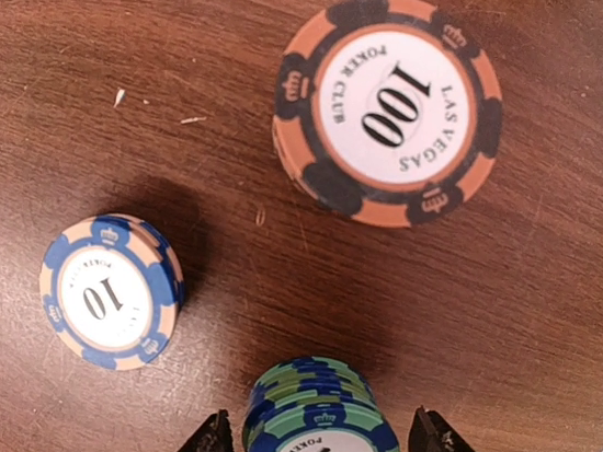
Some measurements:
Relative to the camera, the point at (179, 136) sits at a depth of 9.5 cm.
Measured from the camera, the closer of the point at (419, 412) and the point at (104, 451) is the point at (419, 412).
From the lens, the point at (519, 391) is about 11.2 cm away.
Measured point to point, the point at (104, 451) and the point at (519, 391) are 15.7 cm apart.
